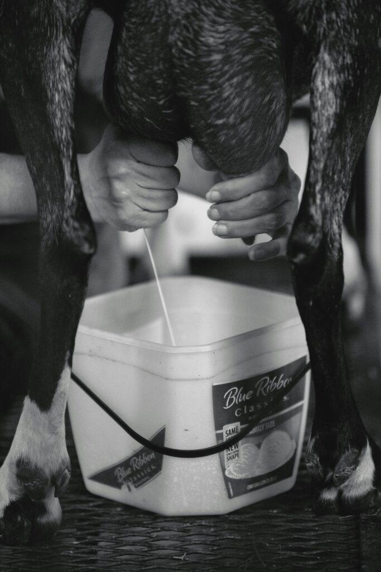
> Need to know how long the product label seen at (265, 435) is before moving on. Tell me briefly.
About 11.5 cm, I think.
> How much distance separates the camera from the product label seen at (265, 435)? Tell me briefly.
Looks like 110.4 cm.
